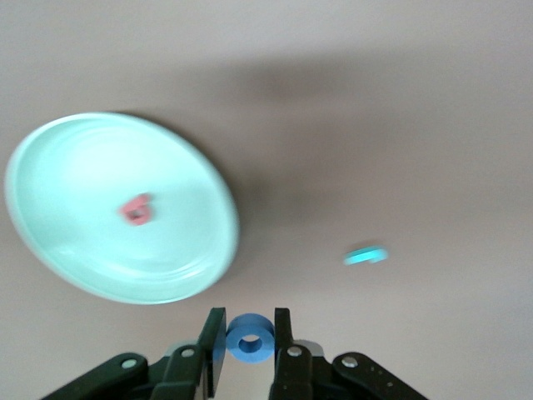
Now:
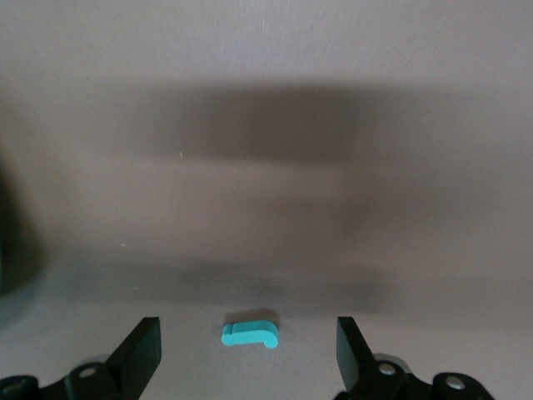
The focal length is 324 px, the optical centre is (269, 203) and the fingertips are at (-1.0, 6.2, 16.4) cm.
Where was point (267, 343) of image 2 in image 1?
[376, 258]
